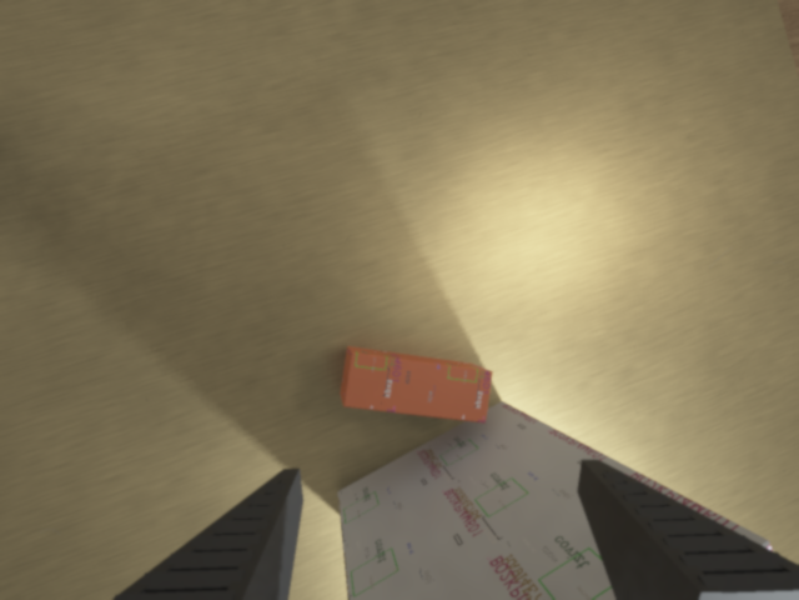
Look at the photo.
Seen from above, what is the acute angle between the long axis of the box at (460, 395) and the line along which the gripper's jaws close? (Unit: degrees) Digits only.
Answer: 10
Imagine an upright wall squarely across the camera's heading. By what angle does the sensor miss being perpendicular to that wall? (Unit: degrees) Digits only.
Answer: 10
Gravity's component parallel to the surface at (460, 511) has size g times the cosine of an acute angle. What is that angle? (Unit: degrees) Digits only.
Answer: 0
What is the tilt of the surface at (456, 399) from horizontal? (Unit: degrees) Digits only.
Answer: 0
